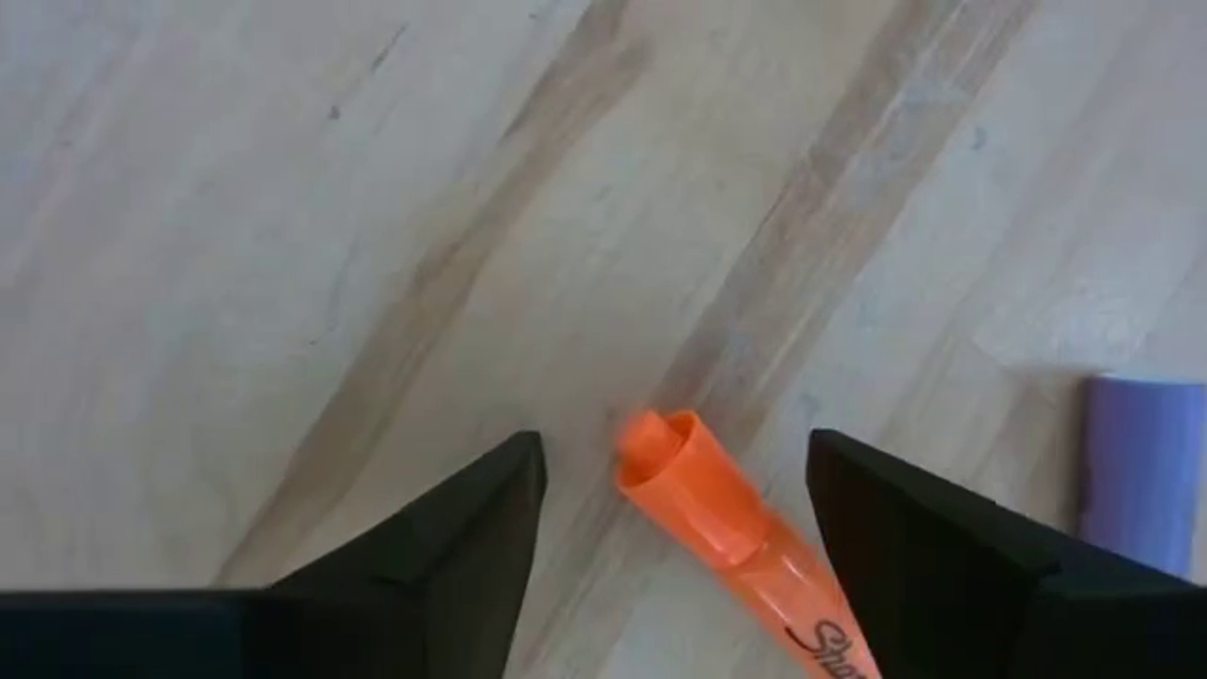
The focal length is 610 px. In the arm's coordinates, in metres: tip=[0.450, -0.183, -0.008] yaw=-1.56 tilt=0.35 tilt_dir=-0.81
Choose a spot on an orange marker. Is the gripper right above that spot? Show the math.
Orange marker: pixel (727, 529)
Where the gripper would land: (664, 453)
Error right in the image ~ 0.006 m
Error up in the image ~ -0.010 m
Image right, in the arm's axes = (cos(yaw), sin(yaw)) = (cos(-1.56), sin(-1.56)) = (0.011, -1.000)
Image up, in the arm's axes = (-sin(yaw), cos(yaw)) = (1.000, 0.011)
Move = error right * image right + error up * image up = 0.006 * (0.011, -1.000) + (-0.010) * (1.000, 0.011) = (-0.010, -0.006) m
New position = tip + move = (0.450, -0.183) + (-0.010, -0.006) = (0.440, -0.189) m
Distance to move = sqrt((-0.010)**2 + (-0.006)**2) = 0.012 m
Lined up (within 0.02 m)? 0.012 < 0.02, so yes
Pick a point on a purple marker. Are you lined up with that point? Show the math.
Purple marker: pixel (1141, 470)
Where the gripper would land: (664, 453)
Error right in the image ~ 0.093 m
Error up in the image ~ -0.007 m
Image right, in the arm's axes = (cos(yaw), sin(yaw)) = (cos(-1.56), sin(-1.56)) = (0.011, -1.000)
Image up, in the arm's axes = (-sin(yaw), cos(yaw)) = (1.000, 0.011)
Move = error right * image right + error up * image up = 0.093 * (0.011, -1.000) + (-0.007) * (1.000, 0.011) = (-0.006, -0.093) m
New position = tip + move = (0.450, -0.183) + (-0.006, -0.093) = (0.444, -0.276) m
Distance to move = sqrt((-0.006)**2 + (-0.093)**2) = 0.093 m
Lined up (within 0.02 m)? 0.093 >= 0.02, so no
